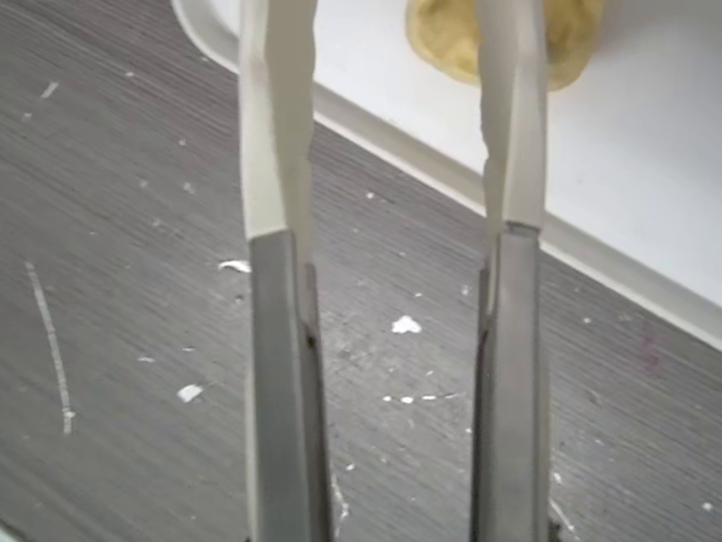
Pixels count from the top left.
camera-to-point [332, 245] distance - 24 cm
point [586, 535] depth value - 23 cm
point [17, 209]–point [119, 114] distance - 7 cm
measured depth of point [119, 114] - 26 cm
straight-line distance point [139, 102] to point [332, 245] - 10 cm
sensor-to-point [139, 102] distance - 26 cm
